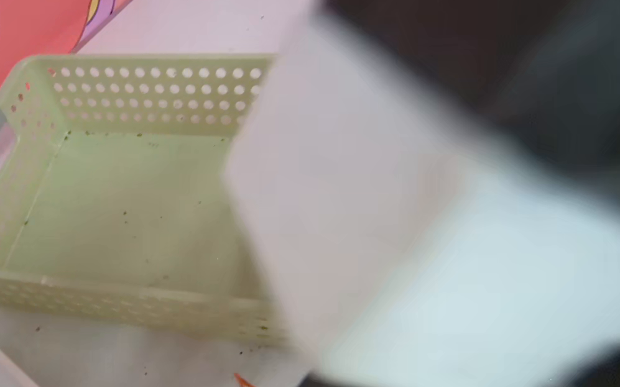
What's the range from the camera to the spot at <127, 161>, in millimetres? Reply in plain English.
The distance from the camera to the spot at <127, 161> is 388 millimetres.
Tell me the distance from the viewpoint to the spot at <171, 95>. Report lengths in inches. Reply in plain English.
The spot at <171, 95> lies at roughly 14.9 inches from the camera.
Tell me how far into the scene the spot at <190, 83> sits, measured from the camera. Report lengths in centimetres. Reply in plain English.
The z-distance from the camera to the spot at <190, 83> is 36.8 centimetres.
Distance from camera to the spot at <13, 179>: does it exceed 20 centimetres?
Yes
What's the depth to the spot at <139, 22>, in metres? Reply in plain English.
Looking through the camera, the spot at <139, 22> is about 0.528 metres away.
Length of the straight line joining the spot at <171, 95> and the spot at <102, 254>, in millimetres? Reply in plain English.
The spot at <102, 254> lies at a distance from the spot at <171, 95> of about 150 millimetres.
